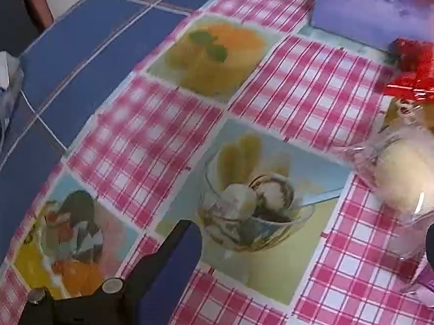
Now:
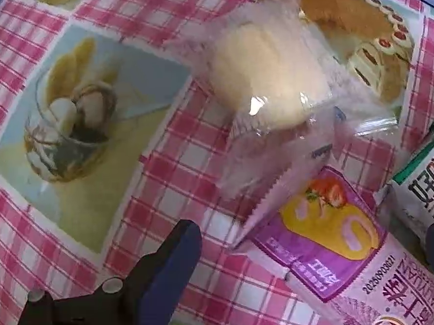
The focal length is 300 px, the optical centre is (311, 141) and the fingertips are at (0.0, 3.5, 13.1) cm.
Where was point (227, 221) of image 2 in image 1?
[388, 275]
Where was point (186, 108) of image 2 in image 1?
[352, 198]
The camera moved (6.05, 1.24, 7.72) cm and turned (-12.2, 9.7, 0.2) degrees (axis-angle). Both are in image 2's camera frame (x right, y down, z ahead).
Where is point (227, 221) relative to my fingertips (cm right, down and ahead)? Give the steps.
Same point in image 1: (388, 275)
Lens distortion: too large to triangulate
Depth ≈ 13.7 cm
Right of the camera ≈ -4.1 cm
Down from the camera ≈ 3.9 cm
From the fingertips = (right, down, depth) - fingertips = (-4.1, 3.9, 13.7) - (0.0, 3.5, 13.1) = (-4.1, 0.4, 0.6) cm
Between the fingers? maybe
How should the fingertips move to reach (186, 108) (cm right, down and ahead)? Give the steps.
Same point in image 1: (352, 198)
Lens distortion: too large to triangulate
Depth ≈ 15.2 cm
Right of the camera ≈ -6.8 cm
Down from the camera ≈ -1.8 cm
From the fingertips = (right, down, depth) - fingertips = (-6.8, -1.8, 15.2) - (0.0, 3.5, 13.1) = (-6.8, -5.3, 2.1) cm
Between the fingers? no
